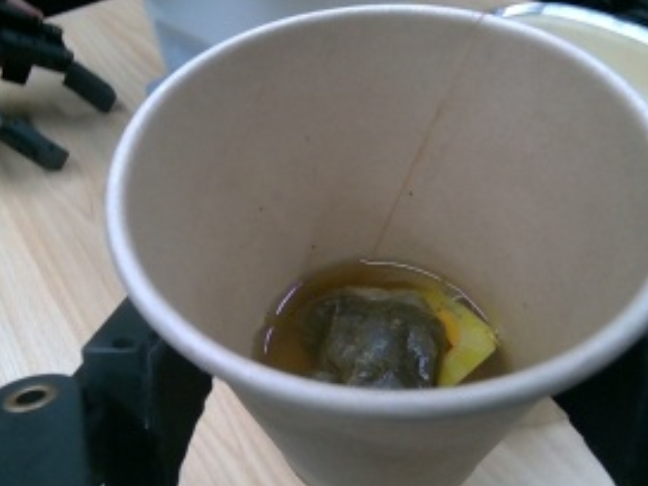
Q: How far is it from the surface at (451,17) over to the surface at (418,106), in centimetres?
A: 1.7 centimetres
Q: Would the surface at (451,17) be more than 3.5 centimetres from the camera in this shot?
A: Yep
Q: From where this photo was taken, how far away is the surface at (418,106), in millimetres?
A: 97 millimetres
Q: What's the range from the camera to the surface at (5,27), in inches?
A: 14.8 inches
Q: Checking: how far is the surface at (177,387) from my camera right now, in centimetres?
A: 7.7 centimetres
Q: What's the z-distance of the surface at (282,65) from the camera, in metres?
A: 0.088 metres
